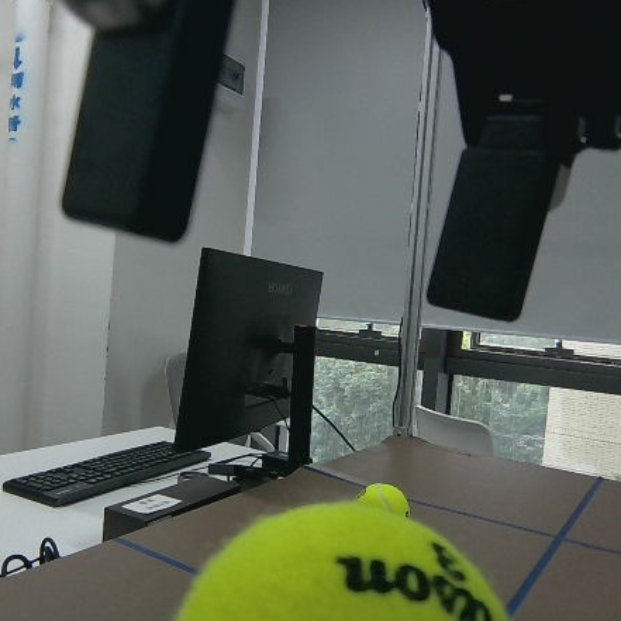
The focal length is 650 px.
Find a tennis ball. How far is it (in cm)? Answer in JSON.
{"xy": [338, 580], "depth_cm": 11.5}
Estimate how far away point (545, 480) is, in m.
1.123
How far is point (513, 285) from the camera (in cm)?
15.8
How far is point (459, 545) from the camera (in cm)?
79.5
